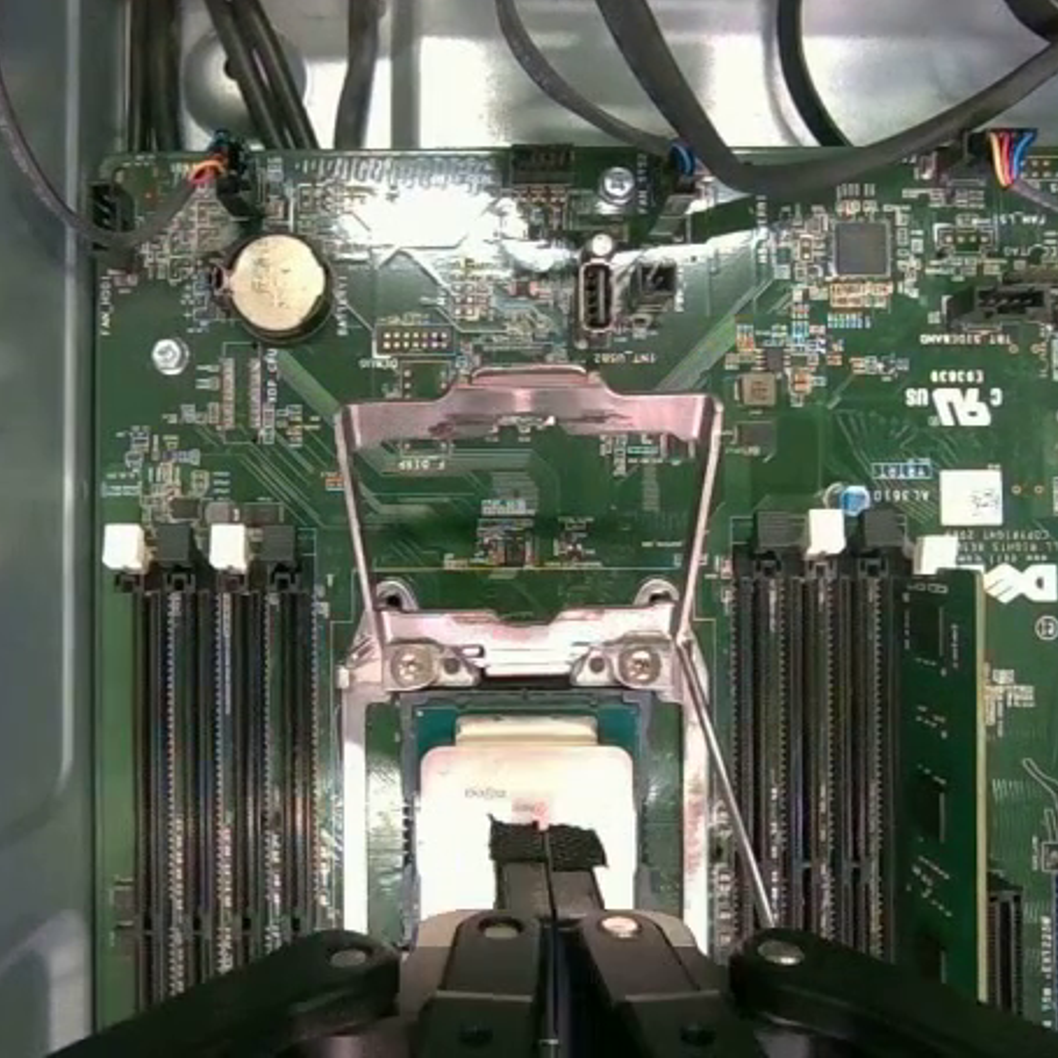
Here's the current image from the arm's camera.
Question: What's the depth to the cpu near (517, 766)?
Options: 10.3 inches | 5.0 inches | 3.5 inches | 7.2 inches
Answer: 7.2 inches

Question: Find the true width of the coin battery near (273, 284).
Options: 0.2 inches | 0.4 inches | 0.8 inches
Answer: 0.8 inches

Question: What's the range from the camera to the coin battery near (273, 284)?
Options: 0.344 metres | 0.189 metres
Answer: 0.189 metres

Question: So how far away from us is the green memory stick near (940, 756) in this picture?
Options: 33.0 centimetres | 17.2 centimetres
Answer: 17.2 centimetres

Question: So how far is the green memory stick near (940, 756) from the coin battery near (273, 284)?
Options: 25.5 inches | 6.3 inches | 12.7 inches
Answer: 6.3 inches

